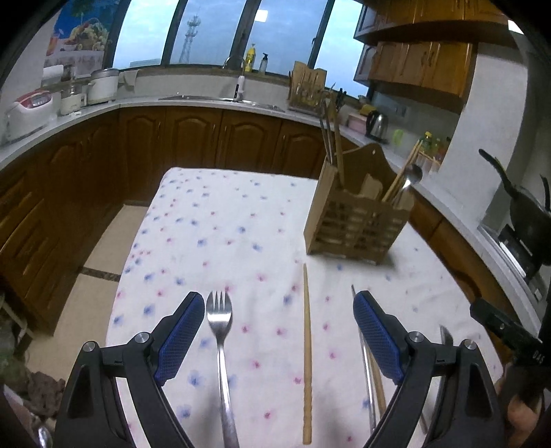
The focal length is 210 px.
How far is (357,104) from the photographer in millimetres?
1720

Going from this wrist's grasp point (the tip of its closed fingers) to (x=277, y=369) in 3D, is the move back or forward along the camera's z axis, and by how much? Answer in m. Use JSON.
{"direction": "forward", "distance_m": 0.069}

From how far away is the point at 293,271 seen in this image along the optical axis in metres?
0.34

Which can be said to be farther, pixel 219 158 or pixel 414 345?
pixel 219 158

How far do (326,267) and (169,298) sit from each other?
248 millimetres

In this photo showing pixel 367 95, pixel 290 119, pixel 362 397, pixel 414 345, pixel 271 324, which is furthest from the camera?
pixel 367 95

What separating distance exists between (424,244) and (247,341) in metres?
0.45

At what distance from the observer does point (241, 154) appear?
47.50 inches

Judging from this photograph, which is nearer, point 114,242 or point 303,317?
point 303,317

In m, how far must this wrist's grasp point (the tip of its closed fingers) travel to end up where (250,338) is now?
0.13

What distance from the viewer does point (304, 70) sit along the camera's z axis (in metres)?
1.30

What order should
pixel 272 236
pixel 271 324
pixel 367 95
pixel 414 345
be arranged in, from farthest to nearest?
pixel 367 95
pixel 272 236
pixel 271 324
pixel 414 345

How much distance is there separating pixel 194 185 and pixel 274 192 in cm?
19.1

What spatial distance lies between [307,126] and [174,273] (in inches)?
43.25

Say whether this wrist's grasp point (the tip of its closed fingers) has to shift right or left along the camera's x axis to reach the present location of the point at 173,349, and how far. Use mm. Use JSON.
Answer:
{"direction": "left", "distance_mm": 40}

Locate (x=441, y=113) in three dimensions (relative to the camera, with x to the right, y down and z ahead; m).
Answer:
(1.109, -0.792, 1.005)

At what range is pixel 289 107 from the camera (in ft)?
4.81

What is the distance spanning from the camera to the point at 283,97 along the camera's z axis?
4.615 ft

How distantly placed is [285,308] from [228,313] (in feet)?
0.24

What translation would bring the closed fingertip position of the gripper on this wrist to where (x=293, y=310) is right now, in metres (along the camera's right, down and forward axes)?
(0.022, 0.068, 0.142)

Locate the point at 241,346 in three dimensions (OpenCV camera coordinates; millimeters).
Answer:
(-39, 127, 216)

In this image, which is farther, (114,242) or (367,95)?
(367,95)

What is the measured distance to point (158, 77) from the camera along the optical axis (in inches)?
48.76

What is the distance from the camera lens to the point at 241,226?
1.304 ft

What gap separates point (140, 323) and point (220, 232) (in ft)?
0.68

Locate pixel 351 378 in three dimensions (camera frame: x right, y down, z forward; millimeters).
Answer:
(75, 149, 176)

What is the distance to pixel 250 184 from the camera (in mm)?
534
